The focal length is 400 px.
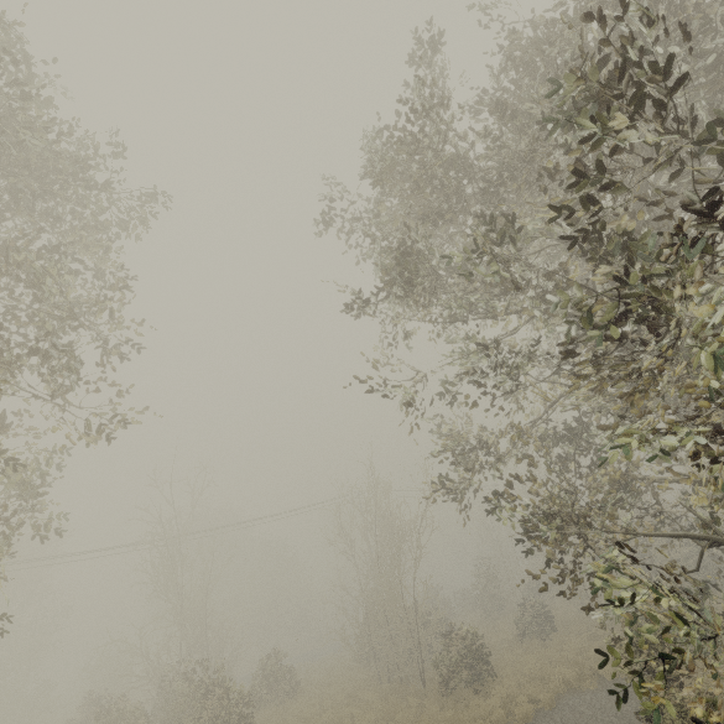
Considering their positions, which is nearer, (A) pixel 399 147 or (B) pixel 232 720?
(A) pixel 399 147

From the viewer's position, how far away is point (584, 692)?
532 inches

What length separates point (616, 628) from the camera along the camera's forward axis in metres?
18.0

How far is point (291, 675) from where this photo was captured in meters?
23.8

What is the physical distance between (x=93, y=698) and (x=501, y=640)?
79.2ft

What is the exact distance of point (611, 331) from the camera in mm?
3612

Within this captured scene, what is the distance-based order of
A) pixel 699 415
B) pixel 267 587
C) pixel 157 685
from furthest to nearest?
pixel 267 587 > pixel 157 685 > pixel 699 415

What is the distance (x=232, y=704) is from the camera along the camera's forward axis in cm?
1670

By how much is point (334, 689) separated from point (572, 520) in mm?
20624

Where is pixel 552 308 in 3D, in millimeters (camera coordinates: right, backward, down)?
(1983, -4055, -548)

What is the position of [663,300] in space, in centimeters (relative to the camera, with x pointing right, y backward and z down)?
(256, -328, -52)

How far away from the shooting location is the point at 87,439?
733 cm

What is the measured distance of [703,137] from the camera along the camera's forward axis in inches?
143

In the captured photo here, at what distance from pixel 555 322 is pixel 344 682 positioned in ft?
85.4

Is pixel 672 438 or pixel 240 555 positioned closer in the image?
pixel 672 438

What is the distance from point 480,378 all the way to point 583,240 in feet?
10.2

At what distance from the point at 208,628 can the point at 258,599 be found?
2518 cm

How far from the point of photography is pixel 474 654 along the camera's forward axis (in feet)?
51.5

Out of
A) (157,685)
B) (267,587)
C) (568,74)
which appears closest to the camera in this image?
(568,74)

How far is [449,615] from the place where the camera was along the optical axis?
34586 millimetres
